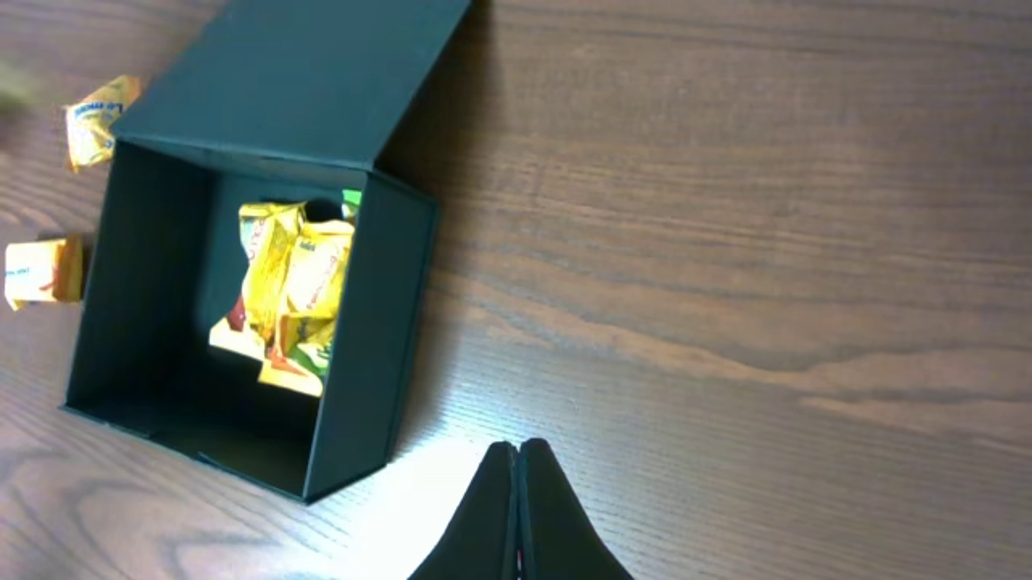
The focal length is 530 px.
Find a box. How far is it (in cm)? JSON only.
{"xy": [263, 123], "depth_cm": 30.9}
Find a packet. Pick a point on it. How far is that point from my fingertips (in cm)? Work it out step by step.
Where the fingertips would meet: at (510, 479), depth: about 9.5 cm
Packet: at (91, 115), depth: about 40.6 cm
Forward = object depth - fingertip depth = 40.6 - 9.5 = 31.1 cm
Right of the fingertips: about -32.9 cm
Down from the fingertips: about -17.0 cm
Total distance = sqrt(forward^2 + right^2 + down^2) = sqrt(31.1^2 + (-32.9)^2 + (-17.0)^2) = 48.4 cm
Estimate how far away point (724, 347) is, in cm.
29.2
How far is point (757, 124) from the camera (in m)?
0.295
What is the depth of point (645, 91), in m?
0.316
